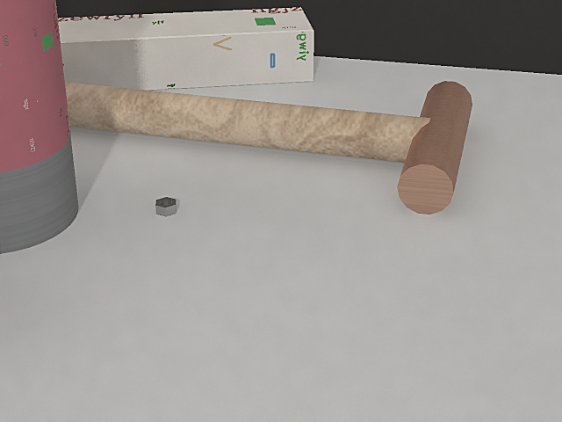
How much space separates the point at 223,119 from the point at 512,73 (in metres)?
0.217

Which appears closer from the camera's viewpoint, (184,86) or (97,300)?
(97,300)

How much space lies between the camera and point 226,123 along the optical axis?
53.0 centimetres

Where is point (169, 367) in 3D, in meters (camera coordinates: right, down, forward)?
(-0.042, 0.059, 0.373)

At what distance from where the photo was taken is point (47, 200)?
44.8 centimetres

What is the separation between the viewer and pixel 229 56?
0.612 m

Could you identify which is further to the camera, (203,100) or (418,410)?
(203,100)

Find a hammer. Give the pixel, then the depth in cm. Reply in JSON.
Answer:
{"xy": [299, 129], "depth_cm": 52.1}

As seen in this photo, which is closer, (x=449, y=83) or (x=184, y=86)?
(x=449, y=83)

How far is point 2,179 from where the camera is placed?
1.408 ft

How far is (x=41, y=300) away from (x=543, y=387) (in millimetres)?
204

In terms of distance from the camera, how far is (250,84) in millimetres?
624

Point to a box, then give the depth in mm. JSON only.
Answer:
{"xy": [189, 49], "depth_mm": 606}

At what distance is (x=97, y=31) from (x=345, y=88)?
157 mm

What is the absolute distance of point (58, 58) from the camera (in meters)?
0.436

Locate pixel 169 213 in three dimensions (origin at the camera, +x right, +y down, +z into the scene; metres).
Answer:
(-0.053, 0.001, 0.475)

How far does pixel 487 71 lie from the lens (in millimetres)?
645

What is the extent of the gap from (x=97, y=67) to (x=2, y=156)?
190 millimetres

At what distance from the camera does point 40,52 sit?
0.420 meters
